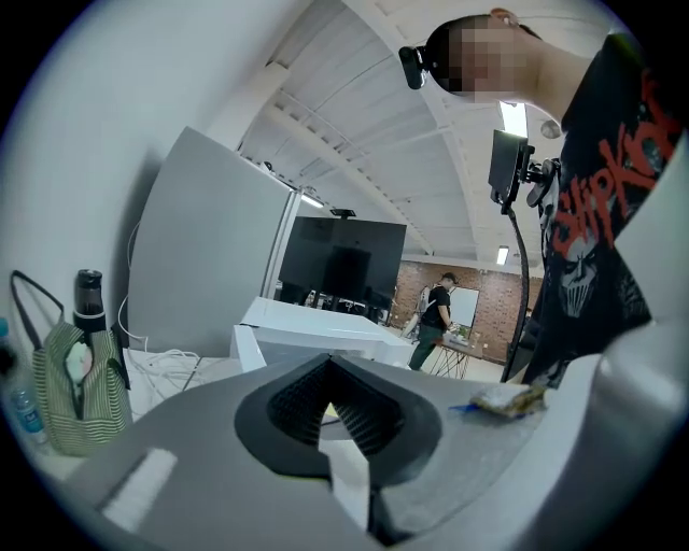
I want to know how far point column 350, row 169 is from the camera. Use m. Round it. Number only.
2.44
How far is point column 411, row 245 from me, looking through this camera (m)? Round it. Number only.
4.63
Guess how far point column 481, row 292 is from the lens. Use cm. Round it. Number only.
371
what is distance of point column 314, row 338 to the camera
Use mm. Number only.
354
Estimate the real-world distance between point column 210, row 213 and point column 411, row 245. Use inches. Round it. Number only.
191
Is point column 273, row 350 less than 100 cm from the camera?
Yes.
